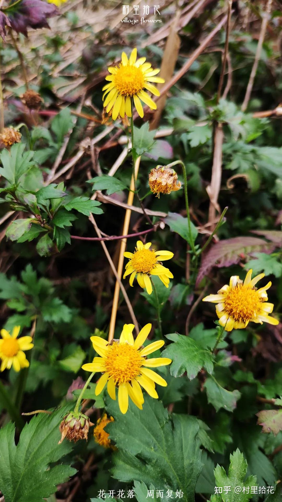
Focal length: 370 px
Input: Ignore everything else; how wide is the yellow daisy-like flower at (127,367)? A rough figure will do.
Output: 35 millimeters.
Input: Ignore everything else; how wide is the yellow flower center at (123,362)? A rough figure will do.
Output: 15 millimeters.
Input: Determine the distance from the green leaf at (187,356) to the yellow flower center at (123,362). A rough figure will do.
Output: 26 millimeters.
